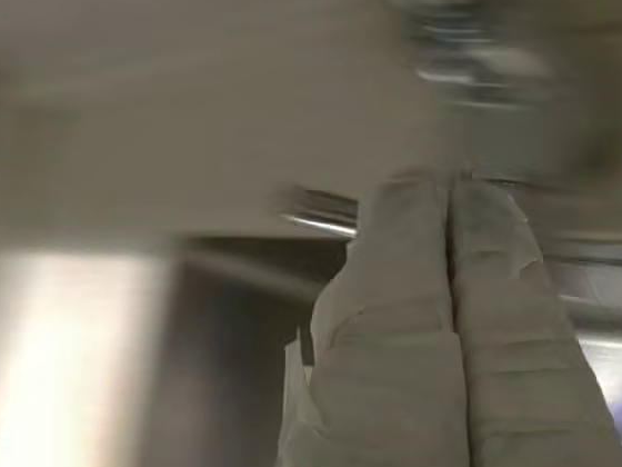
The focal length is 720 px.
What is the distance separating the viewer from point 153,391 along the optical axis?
41.7cm

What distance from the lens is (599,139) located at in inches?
10.91

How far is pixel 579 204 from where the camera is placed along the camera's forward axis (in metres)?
0.276

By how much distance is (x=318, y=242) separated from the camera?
0.368 meters

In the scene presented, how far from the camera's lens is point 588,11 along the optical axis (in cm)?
27.7

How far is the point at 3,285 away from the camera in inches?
20.32
